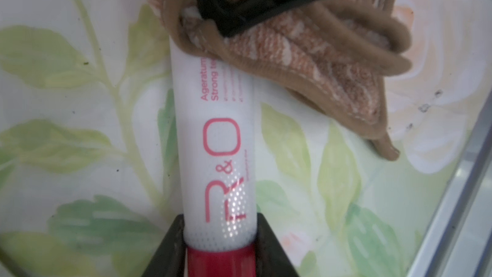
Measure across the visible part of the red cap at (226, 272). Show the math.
Real size ≈ 2.7 cm
Opposite edges: (188, 274), (255, 271)
Apparent size = √((255 - 188)² + (274 - 271)²) = 67 px
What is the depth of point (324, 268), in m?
0.11
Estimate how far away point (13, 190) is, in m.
0.09
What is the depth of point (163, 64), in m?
0.10
